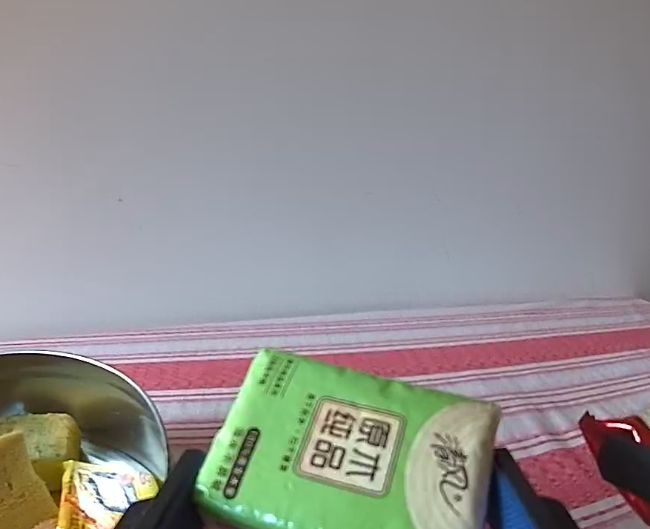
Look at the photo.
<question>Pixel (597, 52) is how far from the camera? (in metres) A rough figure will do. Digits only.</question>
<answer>0.46</answer>
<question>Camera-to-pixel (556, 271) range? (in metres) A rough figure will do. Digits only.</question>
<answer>0.52</answer>
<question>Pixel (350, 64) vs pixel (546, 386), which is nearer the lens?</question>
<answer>pixel (546, 386)</answer>
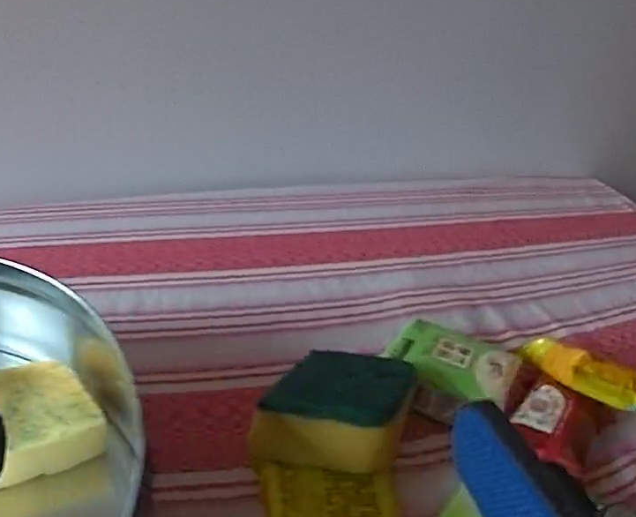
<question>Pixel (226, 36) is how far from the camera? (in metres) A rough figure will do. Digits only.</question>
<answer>0.42</answer>
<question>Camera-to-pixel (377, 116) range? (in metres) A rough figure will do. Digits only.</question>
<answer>0.51</answer>
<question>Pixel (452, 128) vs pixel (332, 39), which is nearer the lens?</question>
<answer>pixel (332, 39)</answer>
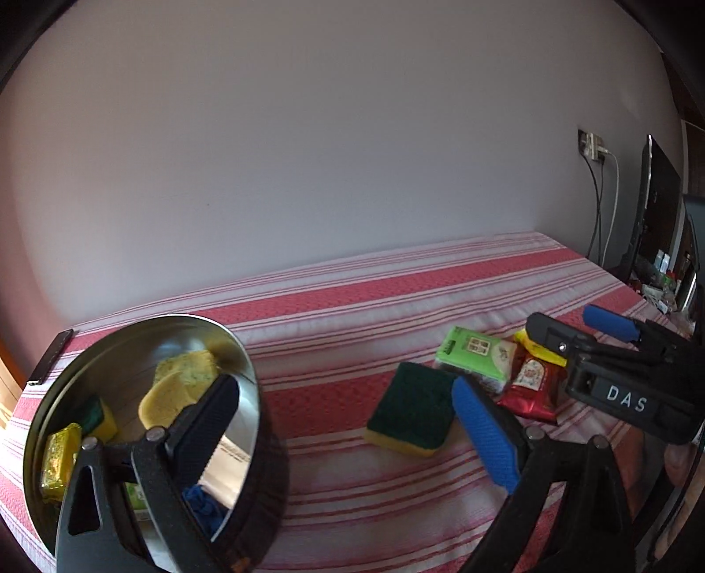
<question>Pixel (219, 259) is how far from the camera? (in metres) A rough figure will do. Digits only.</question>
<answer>0.41</answer>
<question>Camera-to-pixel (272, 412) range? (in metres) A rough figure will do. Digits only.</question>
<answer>0.20</answer>
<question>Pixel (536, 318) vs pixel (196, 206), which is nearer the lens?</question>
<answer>pixel (536, 318)</answer>
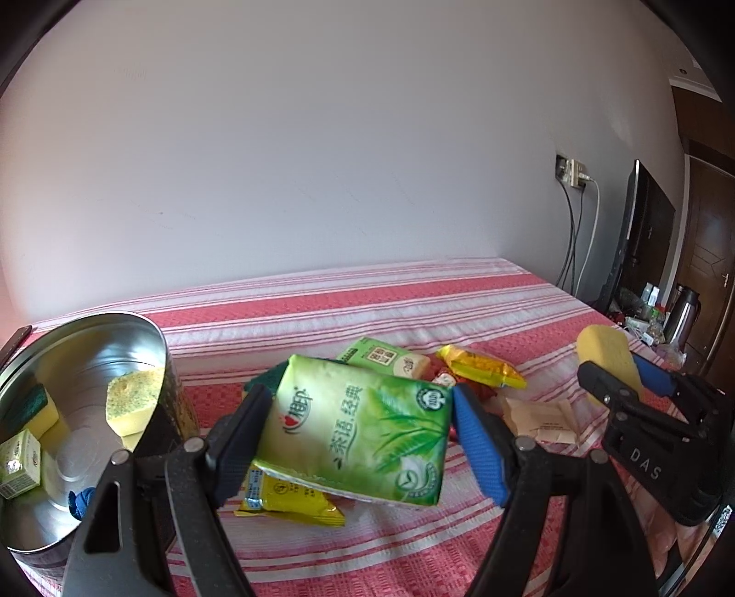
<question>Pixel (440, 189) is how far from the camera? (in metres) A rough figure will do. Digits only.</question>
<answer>0.48</answer>
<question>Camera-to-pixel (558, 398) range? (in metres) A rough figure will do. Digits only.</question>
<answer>0.20</answer>
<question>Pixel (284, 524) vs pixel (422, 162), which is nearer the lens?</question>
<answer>pixel (284, 524)</answer>
